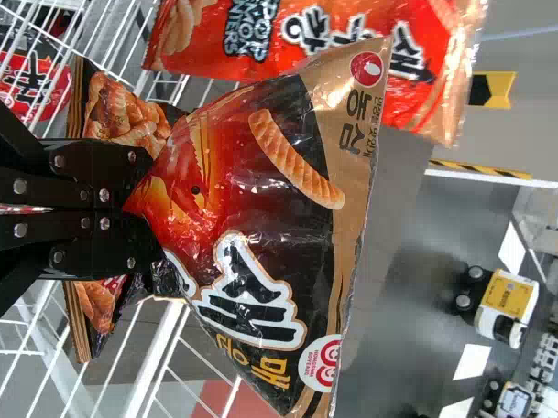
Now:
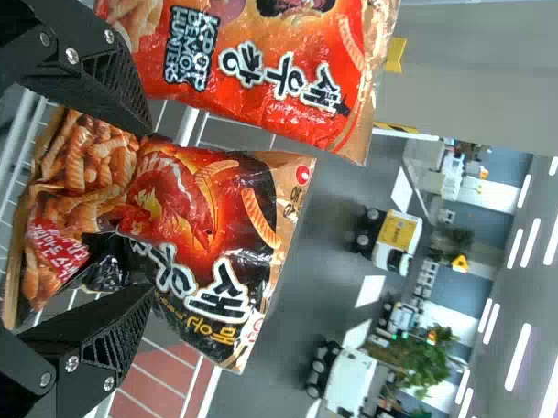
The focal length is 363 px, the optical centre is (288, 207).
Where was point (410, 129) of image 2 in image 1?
[521, 174]
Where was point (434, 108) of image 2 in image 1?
[552, 149]
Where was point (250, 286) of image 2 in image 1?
[295, 284]
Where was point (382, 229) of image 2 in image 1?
[487, 290]
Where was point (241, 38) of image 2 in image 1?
[306, 2]
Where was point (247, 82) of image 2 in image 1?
[312, 50]
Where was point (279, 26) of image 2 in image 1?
out of view
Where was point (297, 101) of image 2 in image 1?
hidden
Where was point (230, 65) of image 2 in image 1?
[293, 32]
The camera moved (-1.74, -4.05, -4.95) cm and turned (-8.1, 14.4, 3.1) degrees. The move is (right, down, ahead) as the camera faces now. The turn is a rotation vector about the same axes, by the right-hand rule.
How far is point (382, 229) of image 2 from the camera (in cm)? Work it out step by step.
In image 1: (487, 290)
Lens distortion: small
With the camera's turn undone = (487, 290) rotated by (8.1, -14.4, -3.1) degrees = (380, 225)
Shift in y = 225 - 229 = -4 px, too small to triangulate
Depth ≈ 443.7 cm
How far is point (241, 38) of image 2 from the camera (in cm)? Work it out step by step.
In image 1: (306, 2)
Lens distortion: small
With the camera's turn undone = (306, 2) rotated by (8.1, -14.4, -3.1) degrees = (197, -77)
Shift in y = -77 - 38 = -115 px
Pixels from centre = -77 - 207 = -284 px
Depth = (focal length · move down - pixels from centre · move ahead) / shift = (363 · (-4.05) - (-284) · (-4.95)) / (-115) = (-1470.15 - 1405.8) / (-115) = -2875.95 / (-115) = 25.0 cm
